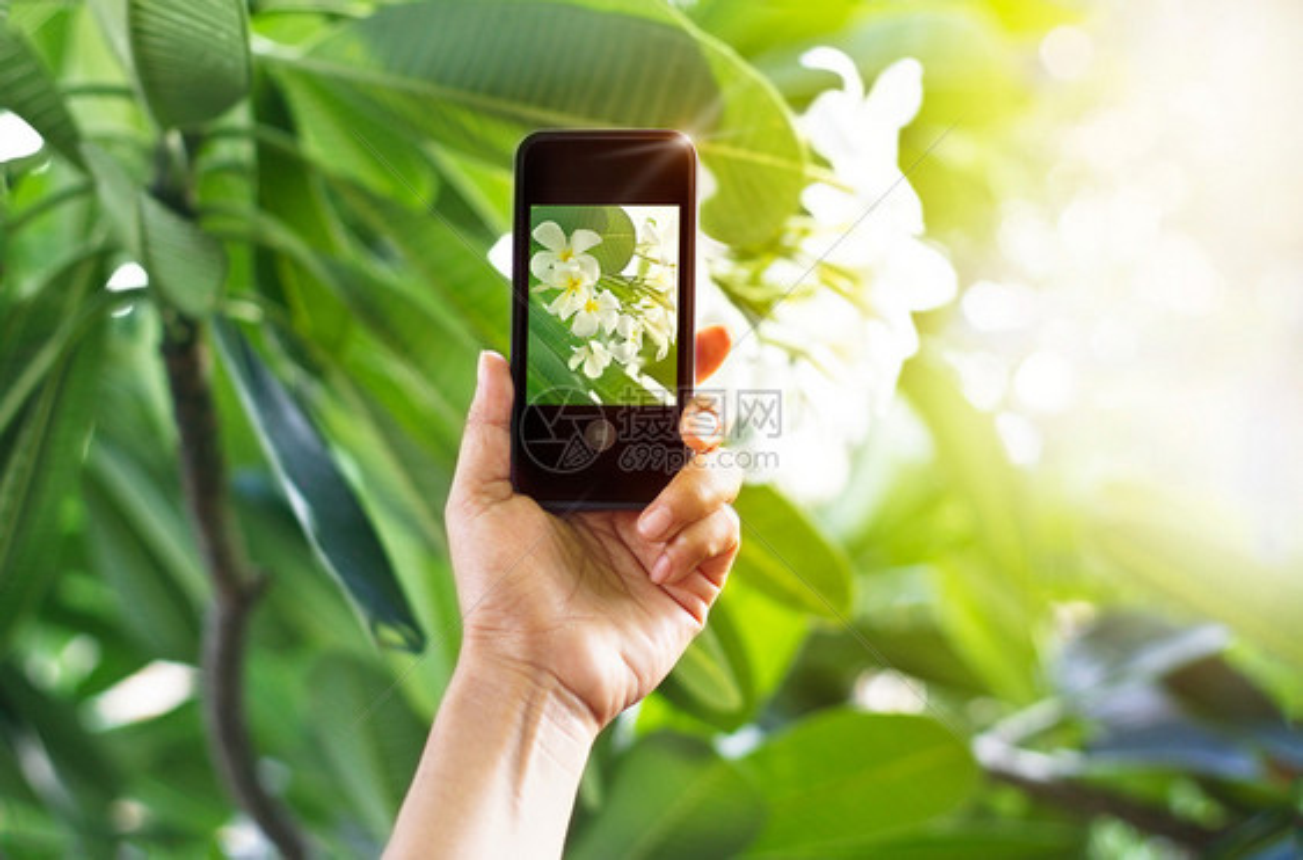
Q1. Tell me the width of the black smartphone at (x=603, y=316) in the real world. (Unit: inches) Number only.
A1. 2.2

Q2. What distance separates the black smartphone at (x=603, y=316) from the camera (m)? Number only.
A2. 0.583

